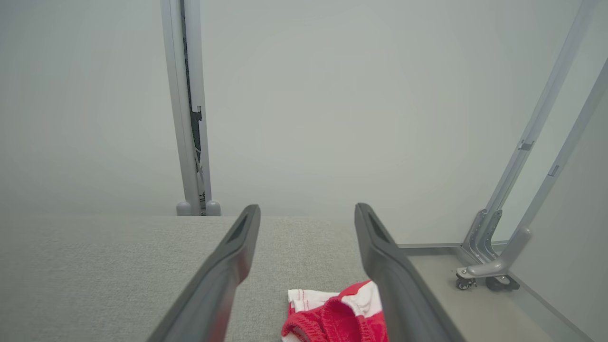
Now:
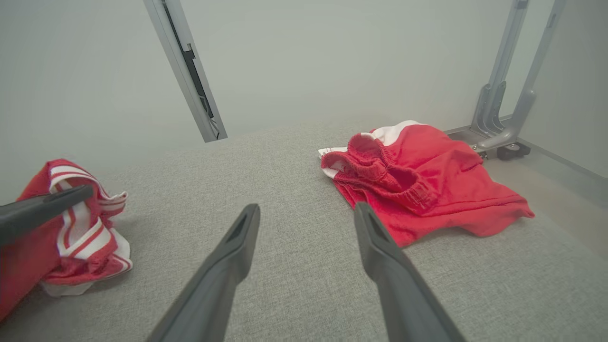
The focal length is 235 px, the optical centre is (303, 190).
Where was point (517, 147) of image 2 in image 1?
[506, 281]
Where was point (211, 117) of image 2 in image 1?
[199, 171]
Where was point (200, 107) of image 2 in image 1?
[192, 164]
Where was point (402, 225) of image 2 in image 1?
out of view
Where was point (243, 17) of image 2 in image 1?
[261, 97]
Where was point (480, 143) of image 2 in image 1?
[470, 268]
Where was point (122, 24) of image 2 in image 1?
[138, 71]
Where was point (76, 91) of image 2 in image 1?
[67, 118]
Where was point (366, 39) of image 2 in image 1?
[375, 144]
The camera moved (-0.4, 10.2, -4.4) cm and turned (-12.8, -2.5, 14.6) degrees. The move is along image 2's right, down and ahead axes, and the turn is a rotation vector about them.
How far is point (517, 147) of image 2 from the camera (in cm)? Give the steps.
In image 1: (506, 281)
Lens distortion: too large to triangulate
Depth by eye ≈ 82.8 cm
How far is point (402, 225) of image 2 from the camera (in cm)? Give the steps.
In image 1: out of view, so can't triangulate
Depth by eye ≈ 19.4 cm
